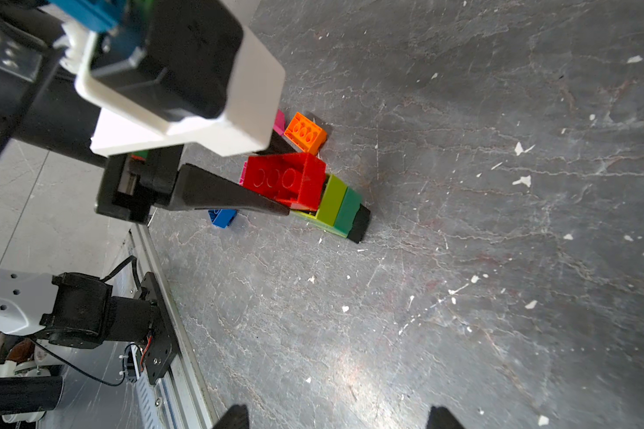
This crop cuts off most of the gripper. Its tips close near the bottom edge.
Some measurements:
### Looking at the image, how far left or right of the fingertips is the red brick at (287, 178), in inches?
Roughly 1.5 in to the left.

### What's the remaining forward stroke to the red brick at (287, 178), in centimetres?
About 13.4 cm, forward only.

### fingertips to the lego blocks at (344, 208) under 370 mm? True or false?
true

